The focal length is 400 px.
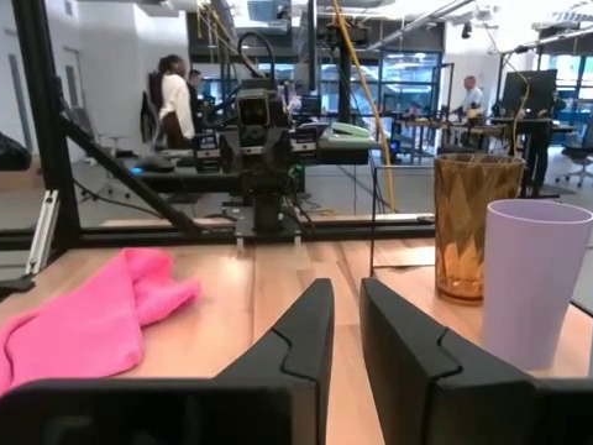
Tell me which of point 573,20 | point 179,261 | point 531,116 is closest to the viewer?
point 179,261

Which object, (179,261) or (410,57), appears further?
(410,57)

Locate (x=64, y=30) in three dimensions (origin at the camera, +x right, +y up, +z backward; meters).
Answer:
(-3.086, 2.566, -5.453)

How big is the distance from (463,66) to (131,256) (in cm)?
610.3

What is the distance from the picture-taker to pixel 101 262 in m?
0.677

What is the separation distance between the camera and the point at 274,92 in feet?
1.957

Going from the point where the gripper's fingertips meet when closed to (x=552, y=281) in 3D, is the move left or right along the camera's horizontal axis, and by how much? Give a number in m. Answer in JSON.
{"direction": "right", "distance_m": 0.184}

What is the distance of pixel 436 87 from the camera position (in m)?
5.594

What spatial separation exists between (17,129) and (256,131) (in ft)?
18.850

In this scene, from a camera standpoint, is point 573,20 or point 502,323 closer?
point 502,323

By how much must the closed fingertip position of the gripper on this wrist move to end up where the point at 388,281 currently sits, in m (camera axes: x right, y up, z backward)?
(0.100, -0.054, -0.388)

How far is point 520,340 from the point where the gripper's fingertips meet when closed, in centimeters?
28.1

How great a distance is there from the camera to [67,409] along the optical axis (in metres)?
0.036

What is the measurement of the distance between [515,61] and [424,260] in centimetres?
592.7

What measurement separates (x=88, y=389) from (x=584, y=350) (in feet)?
1.408

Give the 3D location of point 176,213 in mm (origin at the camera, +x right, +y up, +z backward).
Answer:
(-221, 17, -748)

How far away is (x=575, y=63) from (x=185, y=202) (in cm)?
610.4

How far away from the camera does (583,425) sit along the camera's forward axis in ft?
0.116

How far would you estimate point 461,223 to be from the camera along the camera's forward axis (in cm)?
42.0

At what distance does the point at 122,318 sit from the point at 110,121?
6.221 metres

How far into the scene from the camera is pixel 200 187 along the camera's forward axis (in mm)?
1185

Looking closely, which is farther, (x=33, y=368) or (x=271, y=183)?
(x=271, y=183)

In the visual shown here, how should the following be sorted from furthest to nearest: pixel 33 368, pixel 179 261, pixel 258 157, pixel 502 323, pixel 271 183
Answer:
pixel 271 183 > pixel 179 261 > pixel 258 157 > pixel 33 368 > pixel 502 323

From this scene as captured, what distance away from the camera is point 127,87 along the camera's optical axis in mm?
5831

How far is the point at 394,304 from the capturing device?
86mm

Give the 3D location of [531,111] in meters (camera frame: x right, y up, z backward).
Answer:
(2.183, 1.026, -3.603)

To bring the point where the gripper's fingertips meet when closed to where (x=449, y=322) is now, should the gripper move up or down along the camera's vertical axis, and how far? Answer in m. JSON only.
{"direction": "down", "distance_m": 0.082}
